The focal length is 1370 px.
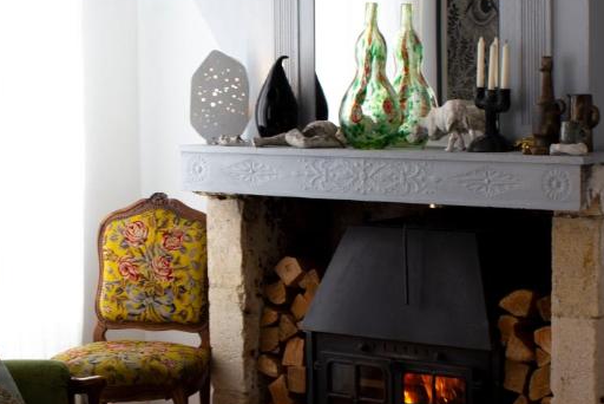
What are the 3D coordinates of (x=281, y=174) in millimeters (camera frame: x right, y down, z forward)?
(-74, -99, 4906)

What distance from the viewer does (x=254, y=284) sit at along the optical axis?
5.21 meters

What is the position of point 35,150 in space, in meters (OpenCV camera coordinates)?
(-1.04, -0.20, 5.35)

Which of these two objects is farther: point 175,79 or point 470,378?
point 175,79

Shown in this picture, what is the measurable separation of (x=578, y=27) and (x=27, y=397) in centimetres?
207

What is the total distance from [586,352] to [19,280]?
86.5 inches

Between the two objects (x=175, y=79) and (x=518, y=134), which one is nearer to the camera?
(x=518, y=134)

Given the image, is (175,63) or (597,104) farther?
(175,63)

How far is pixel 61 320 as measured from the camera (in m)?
5.55

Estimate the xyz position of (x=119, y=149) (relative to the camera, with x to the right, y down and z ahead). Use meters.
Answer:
(-0.79, -0.23, 5.93)

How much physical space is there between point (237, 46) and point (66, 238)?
3.44 ft

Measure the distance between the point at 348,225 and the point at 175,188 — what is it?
90 cm

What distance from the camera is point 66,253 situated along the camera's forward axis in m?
5.56

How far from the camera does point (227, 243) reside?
16.9ft

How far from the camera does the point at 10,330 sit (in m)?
5.22

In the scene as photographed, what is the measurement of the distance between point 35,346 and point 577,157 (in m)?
2.31

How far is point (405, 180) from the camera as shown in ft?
15.2

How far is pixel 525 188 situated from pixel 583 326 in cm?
48

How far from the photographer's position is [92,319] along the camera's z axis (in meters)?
5.78

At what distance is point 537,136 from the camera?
4.37 m

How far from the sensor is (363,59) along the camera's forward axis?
4839 mm
